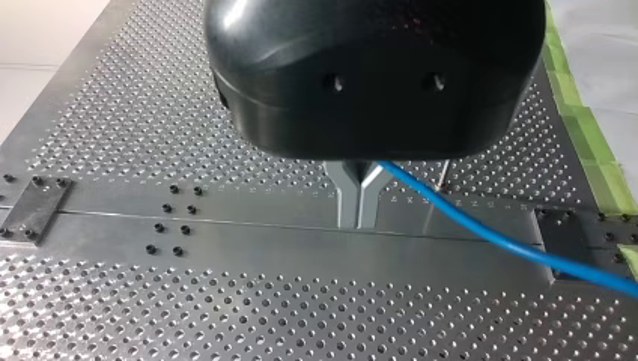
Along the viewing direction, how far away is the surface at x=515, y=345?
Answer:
Close to 45.5 centimeters.
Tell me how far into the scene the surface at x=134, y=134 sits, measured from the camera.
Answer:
It's about 64.0 centimeters away.
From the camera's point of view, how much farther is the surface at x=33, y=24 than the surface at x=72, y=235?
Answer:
Approximately 110.3 centimeters.
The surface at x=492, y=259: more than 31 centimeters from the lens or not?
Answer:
Yes
